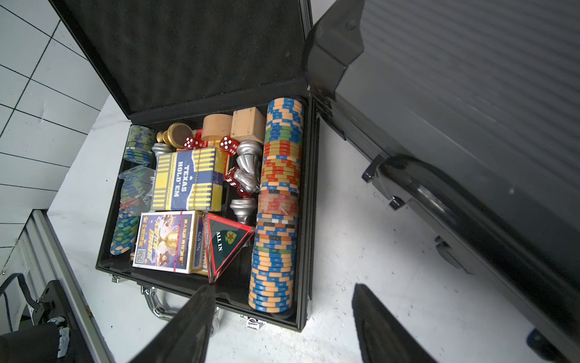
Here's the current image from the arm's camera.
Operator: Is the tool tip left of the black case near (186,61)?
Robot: no
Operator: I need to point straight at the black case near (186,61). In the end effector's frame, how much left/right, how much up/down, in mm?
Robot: left: 115, up: 101
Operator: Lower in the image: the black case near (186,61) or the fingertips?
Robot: the fingertips
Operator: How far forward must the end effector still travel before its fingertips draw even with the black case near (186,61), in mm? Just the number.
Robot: 202
